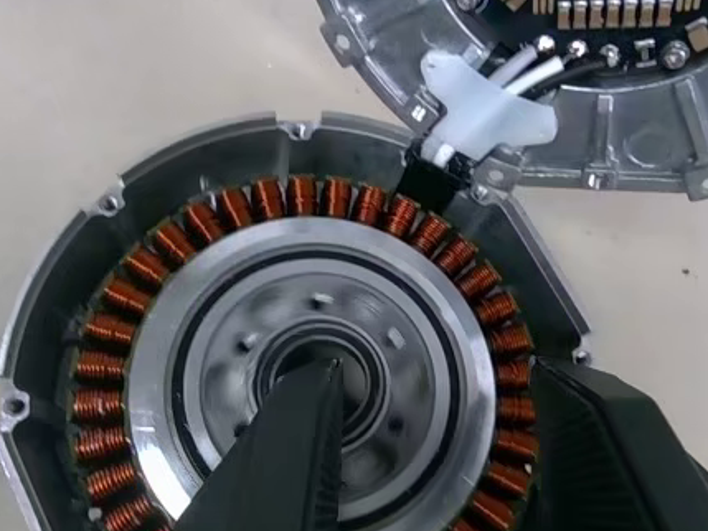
Range to the motor housing at (169,338), in cm?
Answer:
10.0 cm
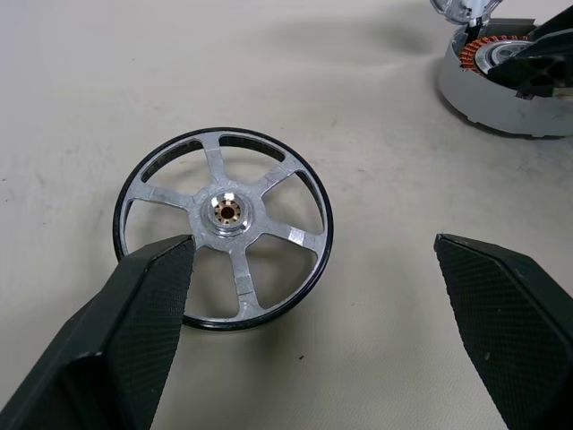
Range to the spot at (248,249), in cm?
Answer:
15.4 cm
